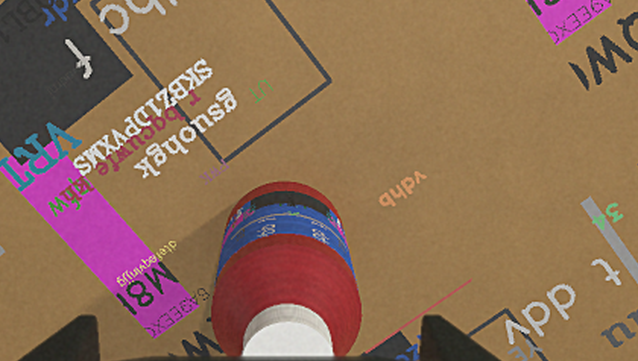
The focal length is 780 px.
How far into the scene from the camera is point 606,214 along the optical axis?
36.8 centimetres

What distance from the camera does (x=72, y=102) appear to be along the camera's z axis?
1.114ft

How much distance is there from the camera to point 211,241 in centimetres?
36.2

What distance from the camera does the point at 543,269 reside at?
14.74 inches

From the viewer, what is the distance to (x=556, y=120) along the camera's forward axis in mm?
354

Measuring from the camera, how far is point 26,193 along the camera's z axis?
35.0 cm

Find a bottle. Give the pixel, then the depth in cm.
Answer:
[284, 276], 27.0 cm

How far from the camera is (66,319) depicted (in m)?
0.369

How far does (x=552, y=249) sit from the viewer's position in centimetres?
37.2
